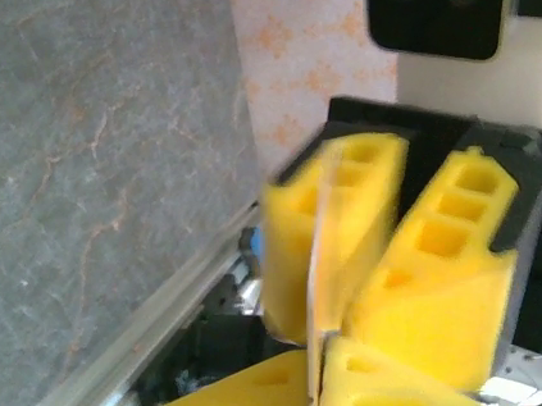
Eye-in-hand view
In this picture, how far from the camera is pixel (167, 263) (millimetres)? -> about 483 millimetres
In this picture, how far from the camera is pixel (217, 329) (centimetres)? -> about 49.3 centimetres
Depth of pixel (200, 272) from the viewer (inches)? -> about 21.5 inches
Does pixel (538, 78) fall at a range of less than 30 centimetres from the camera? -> yes
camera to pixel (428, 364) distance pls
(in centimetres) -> about 10.2 centimetres
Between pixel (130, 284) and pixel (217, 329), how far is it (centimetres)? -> about 10.6 centimetres
